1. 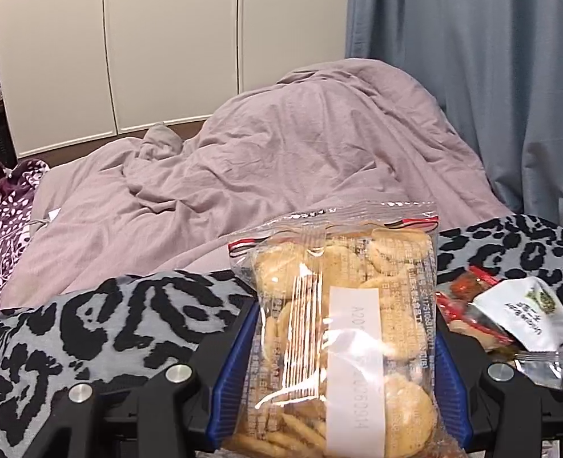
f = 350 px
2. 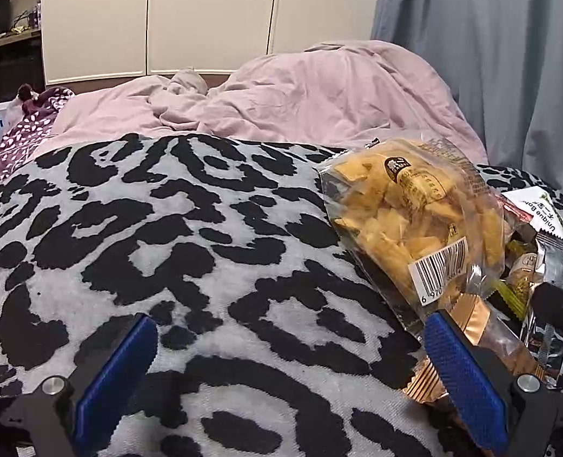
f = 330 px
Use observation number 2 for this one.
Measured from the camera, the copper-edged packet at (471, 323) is 13.4 centimeters away.
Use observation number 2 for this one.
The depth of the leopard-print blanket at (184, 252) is 18.6 centimeters.
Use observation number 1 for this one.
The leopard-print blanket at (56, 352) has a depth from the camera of 23.9 centimeters.
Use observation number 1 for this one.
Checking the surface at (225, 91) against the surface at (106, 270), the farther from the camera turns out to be the surface at (225, 91).
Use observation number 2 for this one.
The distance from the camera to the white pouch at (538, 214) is 18.9 centimeters.
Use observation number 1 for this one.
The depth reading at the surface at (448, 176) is 73.5 centimeters.
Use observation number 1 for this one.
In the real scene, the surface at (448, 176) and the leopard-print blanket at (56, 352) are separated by 79.2 centimeters, point to point.
